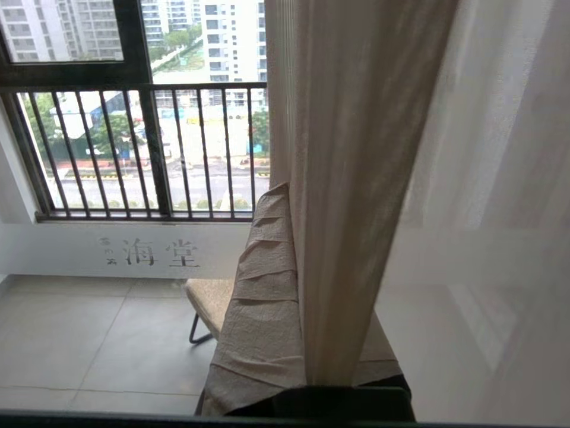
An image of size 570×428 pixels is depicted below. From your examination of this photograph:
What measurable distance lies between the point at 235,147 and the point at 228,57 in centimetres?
39.3

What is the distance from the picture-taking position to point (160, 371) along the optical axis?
1483mm

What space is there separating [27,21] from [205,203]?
1.102 meters

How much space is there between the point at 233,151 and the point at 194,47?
47.4 centimetres

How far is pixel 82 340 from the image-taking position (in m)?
1.590

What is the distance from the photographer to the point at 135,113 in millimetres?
1743

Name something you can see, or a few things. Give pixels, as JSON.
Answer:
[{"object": "cream-beige curtain", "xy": [345, 208]}]

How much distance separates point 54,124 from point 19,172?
31.4 centimetres

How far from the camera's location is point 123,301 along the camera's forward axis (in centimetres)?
174.7

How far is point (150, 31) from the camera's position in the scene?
1.574 meters

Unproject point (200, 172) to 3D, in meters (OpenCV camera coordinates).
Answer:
(-0.415, -0.203, 1.864)

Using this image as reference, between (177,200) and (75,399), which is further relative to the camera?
(177,200)

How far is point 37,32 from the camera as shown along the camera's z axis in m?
1.590

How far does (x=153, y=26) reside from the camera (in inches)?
61.64

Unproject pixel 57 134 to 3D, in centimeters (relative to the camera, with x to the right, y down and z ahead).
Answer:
(-111.3, -39.1, 180.7)

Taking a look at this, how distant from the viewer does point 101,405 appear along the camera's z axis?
1.368 meters
